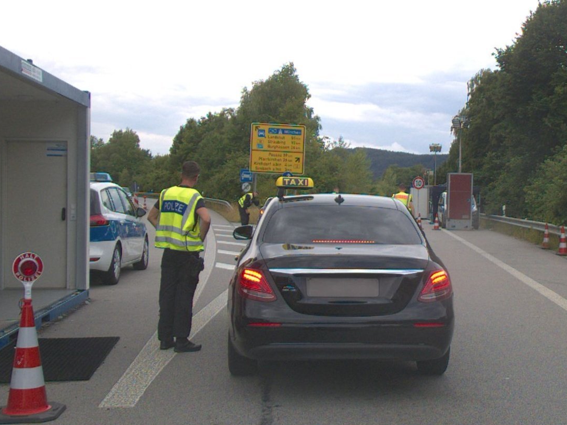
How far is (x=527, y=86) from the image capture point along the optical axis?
4160cm

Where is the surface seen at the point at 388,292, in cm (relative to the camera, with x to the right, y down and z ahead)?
(79, 57, 628)

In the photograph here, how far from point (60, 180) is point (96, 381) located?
18.8 ft

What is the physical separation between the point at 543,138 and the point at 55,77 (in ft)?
111

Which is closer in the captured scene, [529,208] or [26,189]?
[26,189]

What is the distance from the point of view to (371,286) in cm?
624

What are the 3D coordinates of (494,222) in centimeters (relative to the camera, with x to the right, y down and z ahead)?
(1107, 53, 4335)

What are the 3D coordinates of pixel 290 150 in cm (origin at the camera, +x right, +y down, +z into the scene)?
(43, -361, 5201)

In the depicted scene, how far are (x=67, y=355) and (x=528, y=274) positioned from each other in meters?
12.0

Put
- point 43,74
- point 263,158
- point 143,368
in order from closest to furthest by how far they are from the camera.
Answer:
point 143,368
point 43,74
point 263,158

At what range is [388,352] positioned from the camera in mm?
6032

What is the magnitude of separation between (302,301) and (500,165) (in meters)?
52.4

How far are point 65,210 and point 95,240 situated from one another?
4.60 ft

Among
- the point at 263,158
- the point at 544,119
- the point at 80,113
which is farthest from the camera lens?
the point at 263,158

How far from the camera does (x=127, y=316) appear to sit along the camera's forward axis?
10575 millimetres

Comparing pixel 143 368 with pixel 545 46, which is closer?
pixel 143 368

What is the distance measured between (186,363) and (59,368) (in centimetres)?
190

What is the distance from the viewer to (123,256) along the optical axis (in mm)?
16916

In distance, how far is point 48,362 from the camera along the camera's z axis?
19.1 feet

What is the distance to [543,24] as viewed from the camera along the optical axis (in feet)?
133

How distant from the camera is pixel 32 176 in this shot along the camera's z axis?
12.3 m

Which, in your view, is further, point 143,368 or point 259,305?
point 143,368

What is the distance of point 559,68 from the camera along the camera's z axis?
3916 cm
